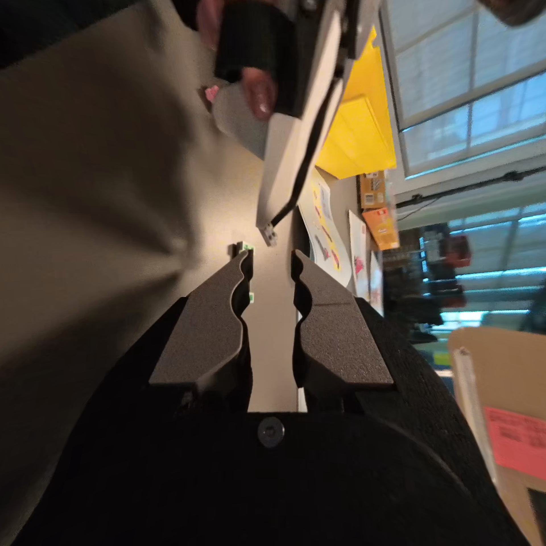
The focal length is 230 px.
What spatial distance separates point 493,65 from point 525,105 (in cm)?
63.9

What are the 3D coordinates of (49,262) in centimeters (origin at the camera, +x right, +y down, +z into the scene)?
(-9.2, -0.4, 9.4)

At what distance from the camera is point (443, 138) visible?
285.3cm

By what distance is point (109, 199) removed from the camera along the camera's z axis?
0.116 meters

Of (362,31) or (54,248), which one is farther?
(362,31)

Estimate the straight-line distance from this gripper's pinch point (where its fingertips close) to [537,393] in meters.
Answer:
0.529

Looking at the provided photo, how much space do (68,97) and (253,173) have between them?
0.139 m

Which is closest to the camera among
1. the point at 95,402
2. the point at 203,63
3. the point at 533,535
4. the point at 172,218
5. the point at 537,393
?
the point at 95,402

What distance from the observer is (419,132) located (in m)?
2.853

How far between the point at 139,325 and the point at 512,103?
3.970m

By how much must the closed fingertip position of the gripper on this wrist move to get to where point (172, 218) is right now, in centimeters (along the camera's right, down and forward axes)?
(-6.3, -2.1, -0.9)

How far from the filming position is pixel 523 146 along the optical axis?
2729mm

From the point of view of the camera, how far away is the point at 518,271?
4407 millimetres

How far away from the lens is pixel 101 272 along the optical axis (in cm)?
10.9

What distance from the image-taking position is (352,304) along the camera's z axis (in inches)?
3.59

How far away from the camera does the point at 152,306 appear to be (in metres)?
0.127

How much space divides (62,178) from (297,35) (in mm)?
116

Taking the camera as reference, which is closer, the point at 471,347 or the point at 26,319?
the point at 26,319

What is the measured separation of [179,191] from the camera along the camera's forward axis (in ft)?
0.493

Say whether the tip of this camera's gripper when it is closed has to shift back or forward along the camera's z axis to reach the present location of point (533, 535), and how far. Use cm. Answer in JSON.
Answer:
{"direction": "forward", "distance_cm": 13.0}

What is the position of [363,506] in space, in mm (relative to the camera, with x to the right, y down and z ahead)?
(16, 41, 40)

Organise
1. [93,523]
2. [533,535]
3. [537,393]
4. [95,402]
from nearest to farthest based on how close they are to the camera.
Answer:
1. [93,523]
2. [95,402]
3. [533,535]
4. [537,393]

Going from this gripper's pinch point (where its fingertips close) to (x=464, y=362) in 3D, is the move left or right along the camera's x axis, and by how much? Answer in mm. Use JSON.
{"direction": "right", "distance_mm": 342}

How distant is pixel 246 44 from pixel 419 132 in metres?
3.692

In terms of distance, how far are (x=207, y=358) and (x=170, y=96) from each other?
17.4cm

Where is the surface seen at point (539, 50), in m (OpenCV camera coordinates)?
(2.445, -2.041, 2.098)

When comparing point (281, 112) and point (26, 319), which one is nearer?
point (26, 319)
